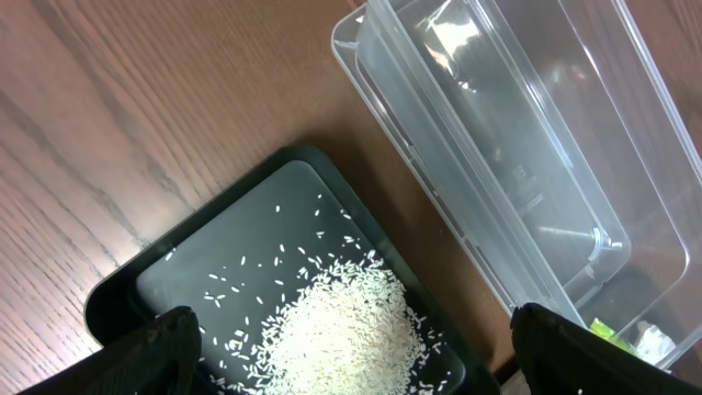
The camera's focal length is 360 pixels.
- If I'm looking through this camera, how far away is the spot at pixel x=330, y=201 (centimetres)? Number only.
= 28.5
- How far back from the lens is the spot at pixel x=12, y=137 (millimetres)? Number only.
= 240
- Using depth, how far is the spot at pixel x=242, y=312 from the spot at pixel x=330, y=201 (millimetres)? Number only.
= 110
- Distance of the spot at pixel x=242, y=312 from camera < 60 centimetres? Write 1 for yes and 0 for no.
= 1
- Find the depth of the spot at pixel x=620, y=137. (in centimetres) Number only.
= 34.3
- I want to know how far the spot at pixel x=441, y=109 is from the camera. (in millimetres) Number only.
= 199
